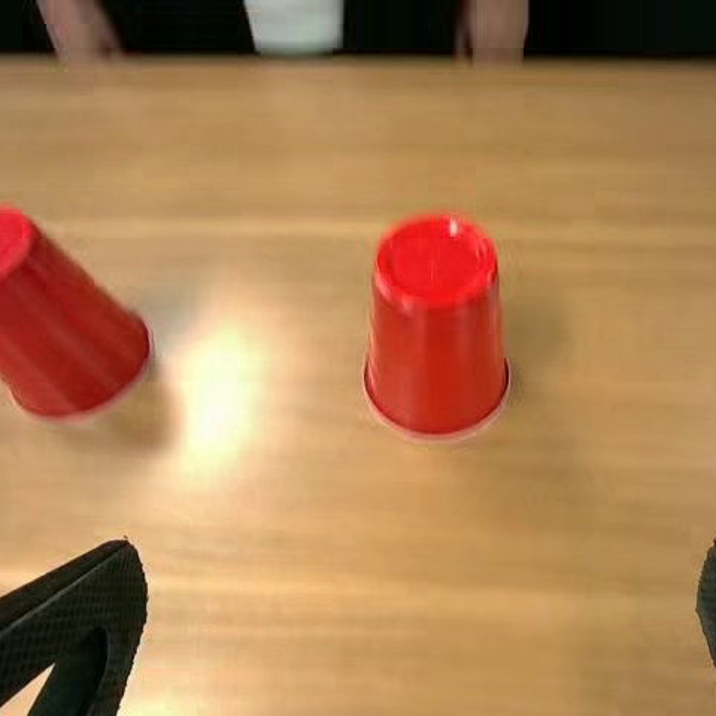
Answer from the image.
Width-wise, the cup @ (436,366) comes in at 7.1 cm.
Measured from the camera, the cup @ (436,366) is 31.2 cm away.
